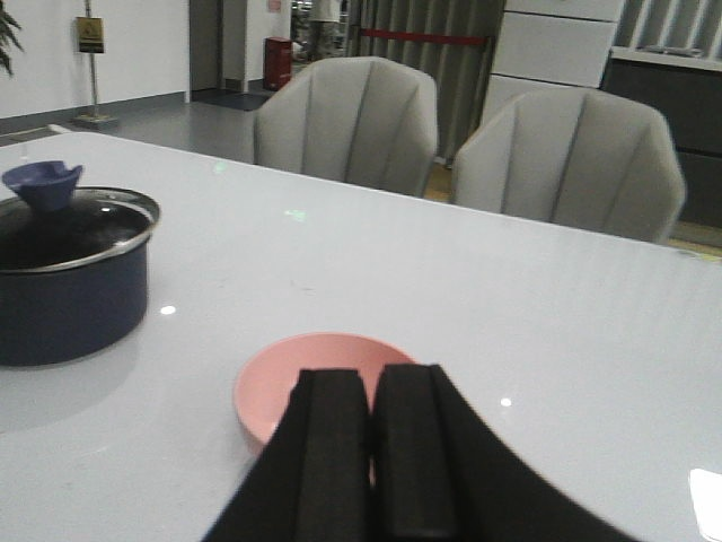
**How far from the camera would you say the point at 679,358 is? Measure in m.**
0.562

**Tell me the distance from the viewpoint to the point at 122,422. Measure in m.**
0.405

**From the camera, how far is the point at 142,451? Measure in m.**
0.383

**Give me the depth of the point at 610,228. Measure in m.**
1.240

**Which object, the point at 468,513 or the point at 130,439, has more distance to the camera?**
point at 130,439

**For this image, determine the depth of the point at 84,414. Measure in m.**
0.408

